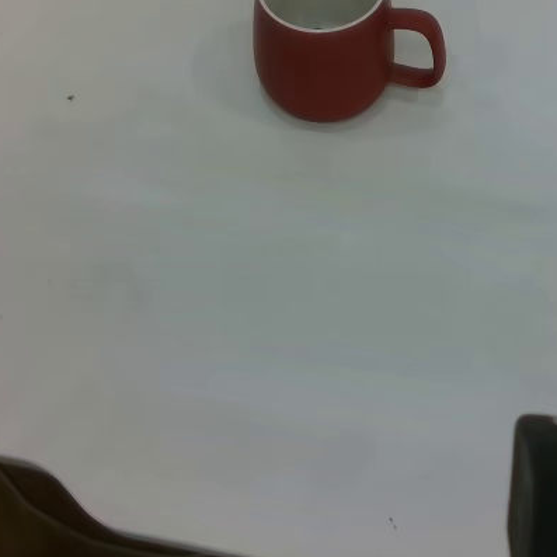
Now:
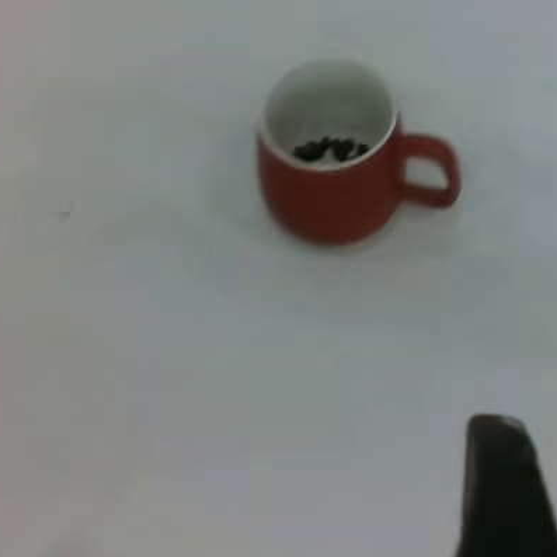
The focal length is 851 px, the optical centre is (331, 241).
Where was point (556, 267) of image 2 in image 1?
[534, 139]
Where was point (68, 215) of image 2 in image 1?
[72, 100]
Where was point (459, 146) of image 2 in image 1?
[443, 37]
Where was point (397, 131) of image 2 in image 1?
[386, 3]
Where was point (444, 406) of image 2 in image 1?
[431, 258]
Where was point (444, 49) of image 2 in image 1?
out of view
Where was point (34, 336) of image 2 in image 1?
[43, 204]
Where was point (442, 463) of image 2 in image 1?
[430, 307]
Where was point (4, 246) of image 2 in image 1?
[12, 127]
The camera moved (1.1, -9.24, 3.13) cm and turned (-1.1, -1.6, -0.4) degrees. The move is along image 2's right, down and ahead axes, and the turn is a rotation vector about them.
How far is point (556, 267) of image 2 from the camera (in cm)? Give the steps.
Match in image 1: (534, 139)
Lens distortion: small
Without the rotation = (534, 139) rotated by (1.1, 1.6, 0.4) degrees = (561, 123)
Shift in y = 123 - 267 = -144 px
Pixels from centre = 123 - 241 = -118 px
Depth = (focal length · move down - pixels from centre · move ahead) / shift = (851 · (-9.24) - (-118) · 3.13) / (-144) = (-7863.24 - (-369.34)) / (-144) = -7493.9 / (-144) = 52.0 cm
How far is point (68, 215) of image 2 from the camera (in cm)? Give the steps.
Match in image 1: (72, 100)
Lens distortion: small
Without the rotation = (72, 100) rotated by (1.1, 1.6, 0.4) degrees = (98, 83)
Shift in y = 83 - 215 = -132 px
Pixels from centre = 83 - 241 = -158 px
Depth = (focal length · move down - pixels from centre · move ahead) / shift = (851 · (-9.24) - (-158) · 3.13) / (-132) = (-7863.24 - (-494.54)) / (-132) = -7368.7 / (-132) = 55.8 cm
